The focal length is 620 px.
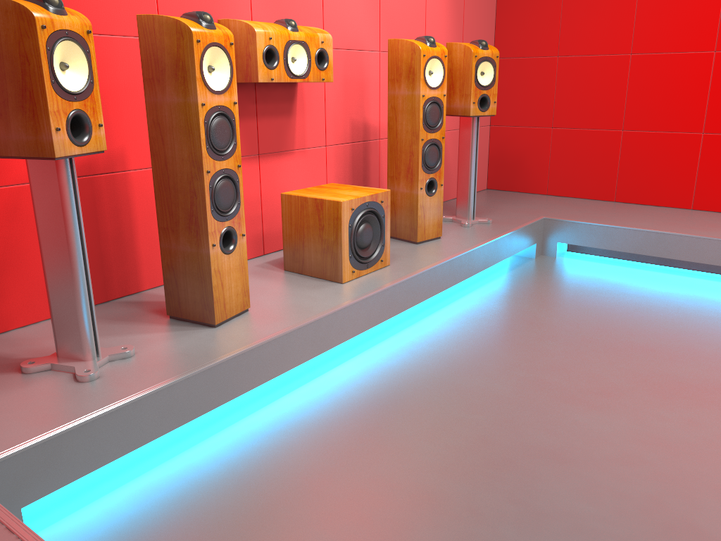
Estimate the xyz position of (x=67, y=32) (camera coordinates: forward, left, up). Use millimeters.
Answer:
(1641, 769, 626)

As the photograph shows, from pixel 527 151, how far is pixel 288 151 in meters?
2.32

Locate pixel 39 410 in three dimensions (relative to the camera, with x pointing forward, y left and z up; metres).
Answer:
(1.66, 0.85, -0.37)

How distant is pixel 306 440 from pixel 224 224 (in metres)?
0.79

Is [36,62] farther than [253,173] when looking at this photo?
No

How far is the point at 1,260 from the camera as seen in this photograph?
213 centimetres

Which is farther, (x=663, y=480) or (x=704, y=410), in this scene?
(x=704, y=410)

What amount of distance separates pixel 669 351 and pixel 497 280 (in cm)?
111

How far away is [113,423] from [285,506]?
509 mm

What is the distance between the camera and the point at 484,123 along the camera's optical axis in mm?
4823

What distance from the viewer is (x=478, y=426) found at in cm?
204

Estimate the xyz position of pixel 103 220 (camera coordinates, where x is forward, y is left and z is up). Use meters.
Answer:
(2.41, 0.99, 0.19)

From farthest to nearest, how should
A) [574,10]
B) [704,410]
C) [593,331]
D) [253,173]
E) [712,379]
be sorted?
[574,10], [253,173], [593,331], [712,379], [704,410]

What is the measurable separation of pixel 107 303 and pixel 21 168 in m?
0.61

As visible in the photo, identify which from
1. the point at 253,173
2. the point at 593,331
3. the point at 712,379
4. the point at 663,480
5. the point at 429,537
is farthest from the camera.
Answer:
the point at 253,173

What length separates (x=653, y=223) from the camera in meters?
3.78

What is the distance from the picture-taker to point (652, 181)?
429 cm

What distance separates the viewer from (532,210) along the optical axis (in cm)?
420

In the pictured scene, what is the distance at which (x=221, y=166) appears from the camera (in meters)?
2.12

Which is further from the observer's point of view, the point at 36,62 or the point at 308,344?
the point at 308,344

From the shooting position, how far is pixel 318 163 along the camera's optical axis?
335 centimetres

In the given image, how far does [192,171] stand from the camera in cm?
207

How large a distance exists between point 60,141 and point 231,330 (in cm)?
84
